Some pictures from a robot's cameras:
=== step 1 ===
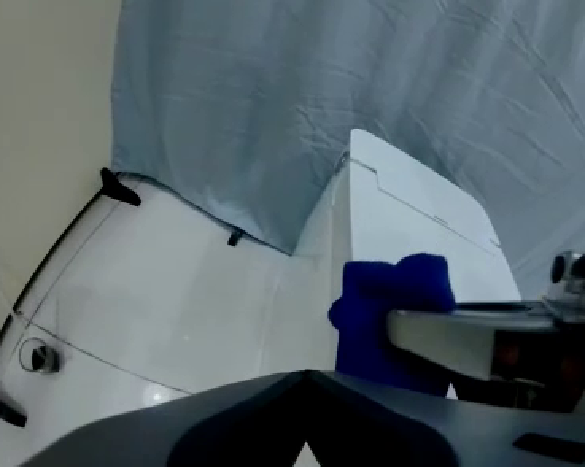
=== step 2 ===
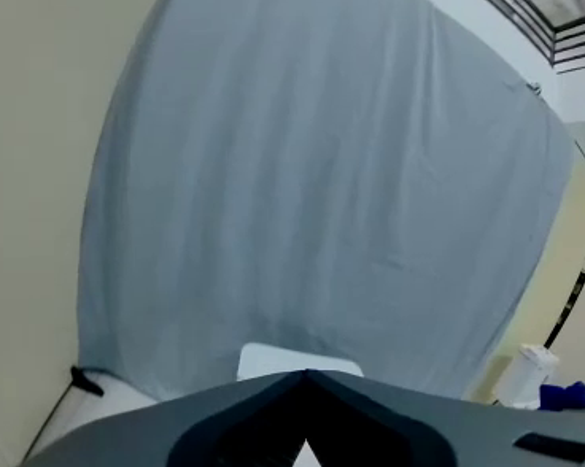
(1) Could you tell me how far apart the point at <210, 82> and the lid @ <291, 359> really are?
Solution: About 86.2 centimeters
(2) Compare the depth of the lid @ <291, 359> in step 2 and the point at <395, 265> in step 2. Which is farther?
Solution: The point at <395, 265> in step 2
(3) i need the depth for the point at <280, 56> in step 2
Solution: About 64.3 centimeters
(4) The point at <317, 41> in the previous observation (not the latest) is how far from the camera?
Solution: About 43.7 centimeters
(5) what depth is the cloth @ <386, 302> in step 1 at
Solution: About 15.5 centimeters
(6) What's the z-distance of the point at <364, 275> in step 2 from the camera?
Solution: About 75.5 centimeters
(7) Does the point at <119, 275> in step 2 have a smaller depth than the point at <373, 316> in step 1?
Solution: No
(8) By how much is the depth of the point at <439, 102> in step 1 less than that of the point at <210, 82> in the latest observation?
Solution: 19.8 centimeters
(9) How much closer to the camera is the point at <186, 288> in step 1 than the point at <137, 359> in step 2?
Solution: 17.5 centimeters
